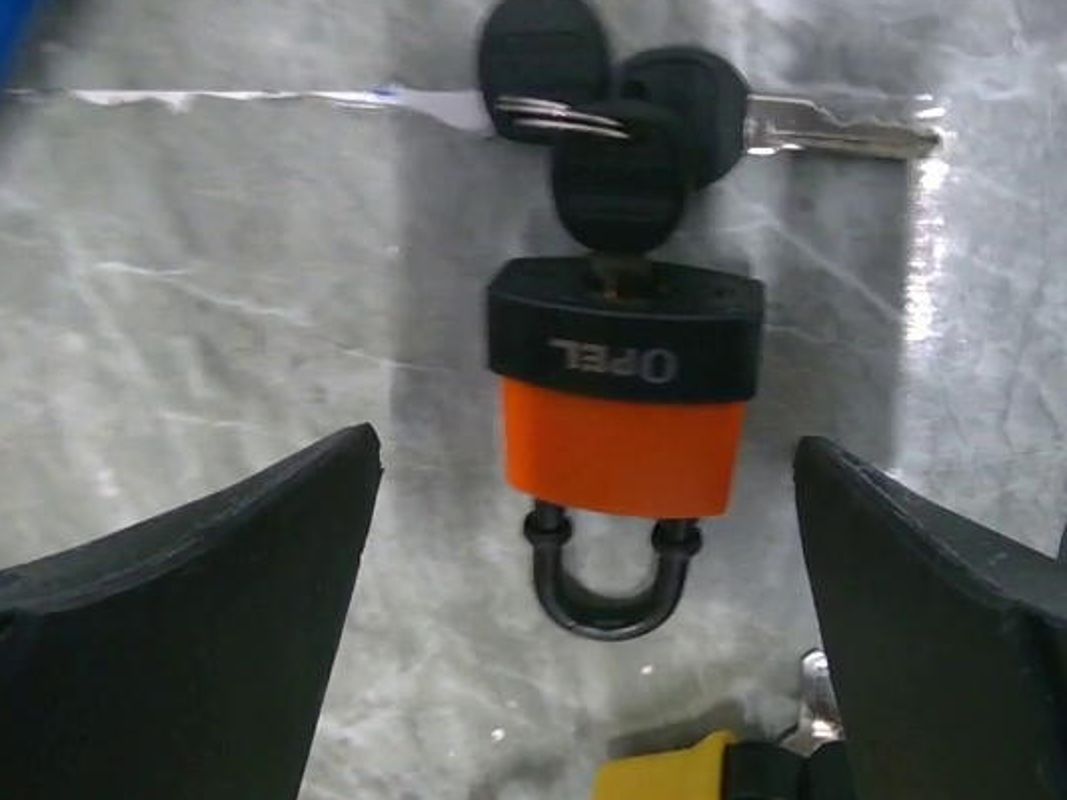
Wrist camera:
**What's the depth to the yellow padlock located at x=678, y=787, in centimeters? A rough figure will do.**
17 cm

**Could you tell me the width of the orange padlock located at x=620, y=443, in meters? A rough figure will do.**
0.04 m

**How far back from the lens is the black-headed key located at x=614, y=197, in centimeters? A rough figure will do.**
12 cm

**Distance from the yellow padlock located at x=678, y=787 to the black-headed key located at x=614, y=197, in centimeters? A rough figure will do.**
13 cm

